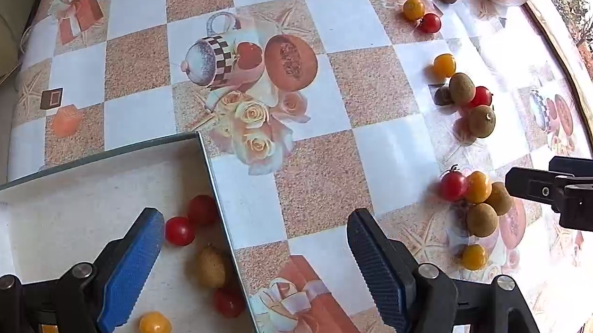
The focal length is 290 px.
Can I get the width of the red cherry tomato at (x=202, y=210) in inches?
0.8 inches

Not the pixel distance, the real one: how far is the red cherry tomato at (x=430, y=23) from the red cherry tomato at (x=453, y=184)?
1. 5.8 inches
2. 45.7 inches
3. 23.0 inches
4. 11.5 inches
1. 5.8 inches

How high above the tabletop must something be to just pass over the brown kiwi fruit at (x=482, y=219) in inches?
0.9 inches

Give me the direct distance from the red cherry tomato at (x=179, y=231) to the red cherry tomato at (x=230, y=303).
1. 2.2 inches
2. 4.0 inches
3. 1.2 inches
1. 2.2 inches

